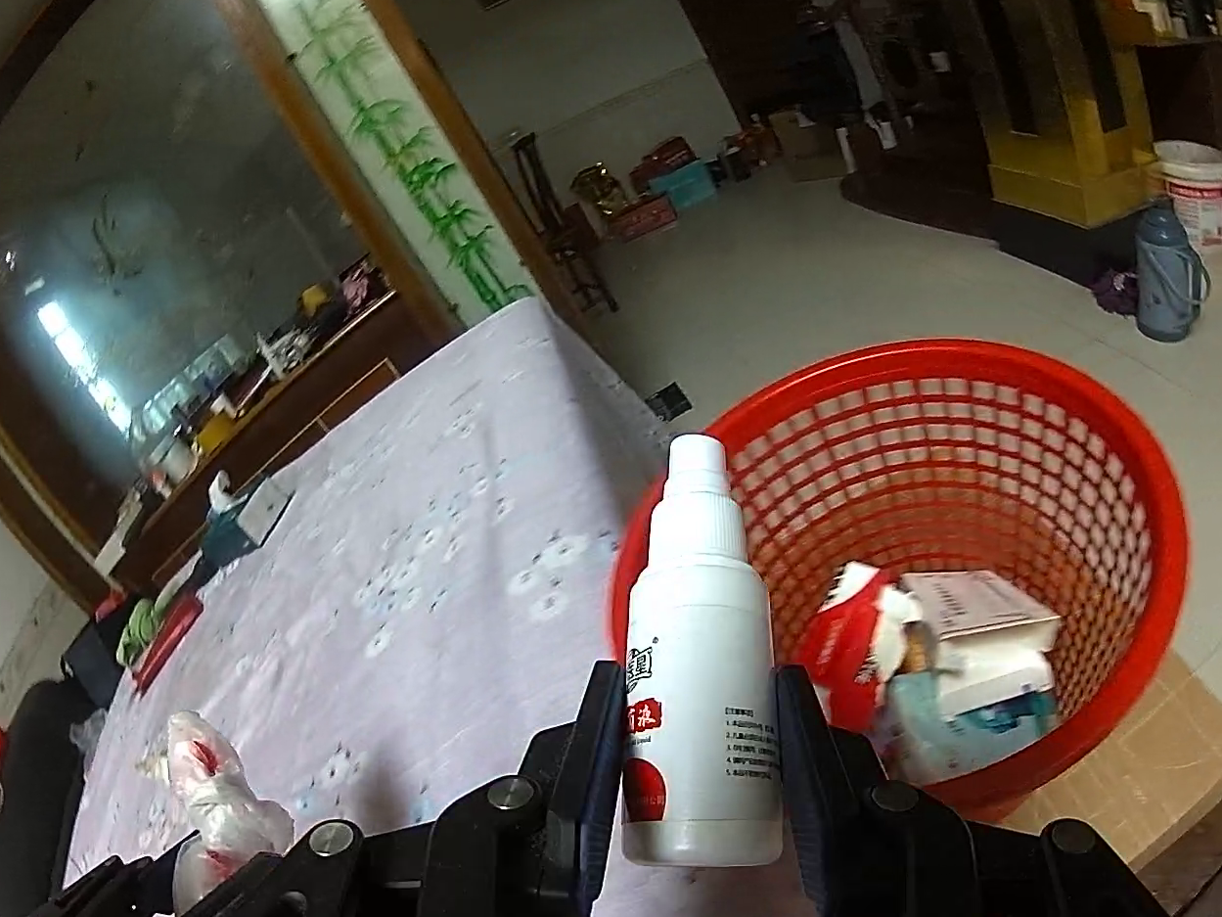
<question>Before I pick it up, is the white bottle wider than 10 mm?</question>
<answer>Yes.</answer>
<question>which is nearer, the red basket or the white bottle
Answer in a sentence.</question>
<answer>That's the white bottle.</answer>
